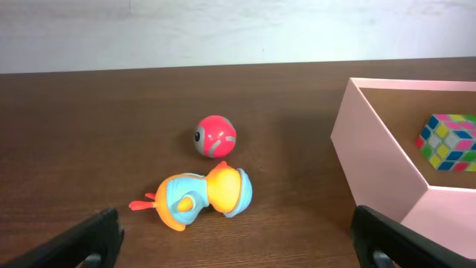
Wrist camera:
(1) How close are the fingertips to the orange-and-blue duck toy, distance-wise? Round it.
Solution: 6 inches
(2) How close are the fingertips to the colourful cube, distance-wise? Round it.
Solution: 13 inches
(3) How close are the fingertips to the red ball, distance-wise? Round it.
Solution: 9 inches
